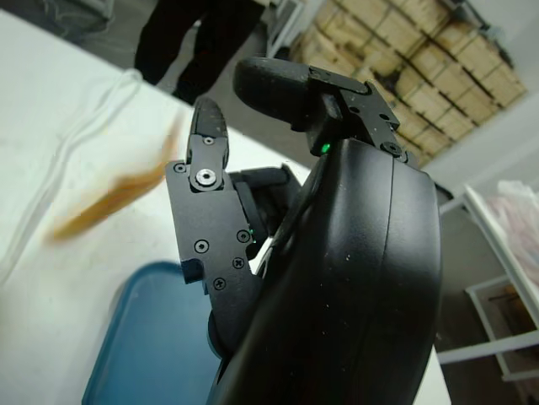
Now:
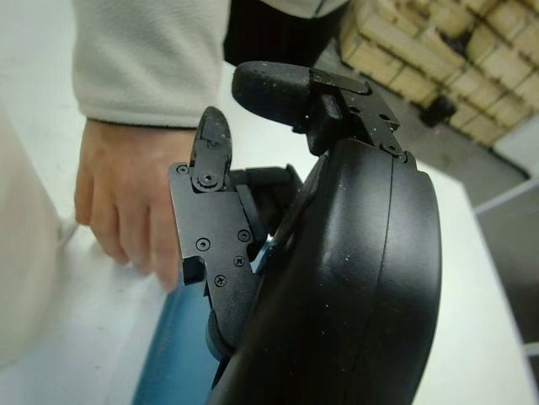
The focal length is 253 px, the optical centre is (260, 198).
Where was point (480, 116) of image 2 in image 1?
[408, 144]
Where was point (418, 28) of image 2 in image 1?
[355, 67]
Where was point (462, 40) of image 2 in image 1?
[392, 79]
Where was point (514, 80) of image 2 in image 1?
[435, 114]
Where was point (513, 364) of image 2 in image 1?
[431, 371]
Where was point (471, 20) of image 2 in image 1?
[399, 62]
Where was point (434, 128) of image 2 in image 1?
hidden
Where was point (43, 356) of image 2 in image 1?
out of view
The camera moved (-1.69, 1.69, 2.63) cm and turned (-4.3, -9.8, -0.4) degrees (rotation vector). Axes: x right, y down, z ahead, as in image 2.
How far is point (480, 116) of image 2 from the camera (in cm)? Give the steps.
In image 1: (408, 144)
Lens distortion: small
With the camera's turn undone = (408, 144) rotated by (4.3, 9.8, 0.4) degrees = (478, 117)
Disparity in x = 478 - 480 = -2 px, too small to triangulate
Depth ≈ 242.1 cm
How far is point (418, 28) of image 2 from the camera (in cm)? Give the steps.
In image 1: (355, 67)
Lens distortion: small
With the camera's turn undone = (355, 67) rotated by (4.3, 9.8, 0.4) degrees = (415, 30)
Disparity in x = 415 - 418 = -3 px, too small to triangulate
Depth ≈ 196.9 cm
